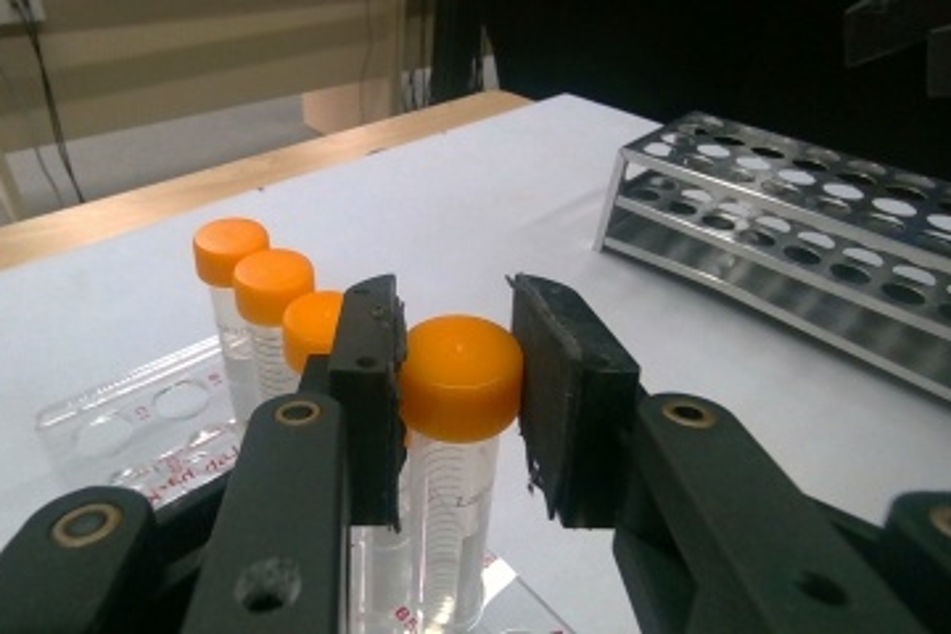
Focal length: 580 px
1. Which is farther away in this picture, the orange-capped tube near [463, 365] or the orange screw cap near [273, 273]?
Of the orange-capped tube near [463, 365] and the orange screw cap near [273, 273], the one farther from the camera is the orange screw cap.
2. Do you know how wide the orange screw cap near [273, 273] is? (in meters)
The real-world width of the orange screw cap near [273, 273] is close to 0.020 meters.
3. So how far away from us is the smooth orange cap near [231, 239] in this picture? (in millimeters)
In this image, the depth of the smooth orange cap near [231, 239] is roughly 158 millimeters.
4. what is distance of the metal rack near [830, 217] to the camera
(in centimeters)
The range from the camera to the metal rack near [830, 217] is 28.2 centimeters.
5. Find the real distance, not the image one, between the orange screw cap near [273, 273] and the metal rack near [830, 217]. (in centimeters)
The direct distance between the orange screw cap near [273, 273] and the metal rack near [830, 217] works out to 28.4 centimeters.
